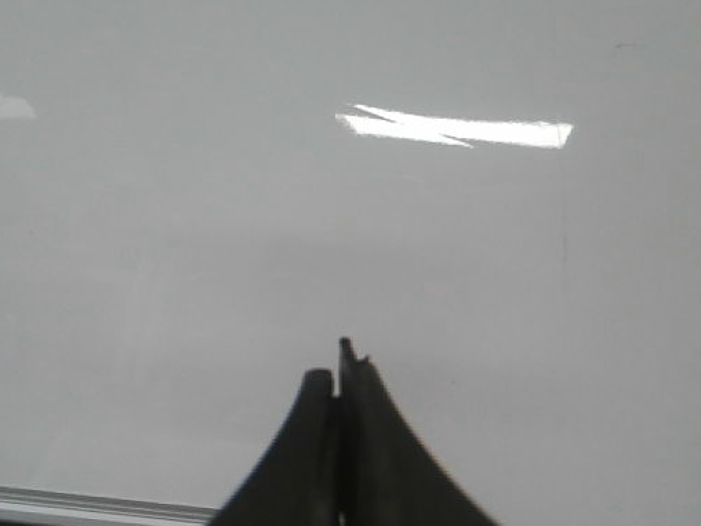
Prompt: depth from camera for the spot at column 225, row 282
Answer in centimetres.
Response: Somewhere near 35.2 centimetres.

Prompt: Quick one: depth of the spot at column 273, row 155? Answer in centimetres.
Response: Its depth is about 34.1 centimetres.

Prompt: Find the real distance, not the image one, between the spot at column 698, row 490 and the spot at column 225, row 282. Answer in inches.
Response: About 10.2 inches.

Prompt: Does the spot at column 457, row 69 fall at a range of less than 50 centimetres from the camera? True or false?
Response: True

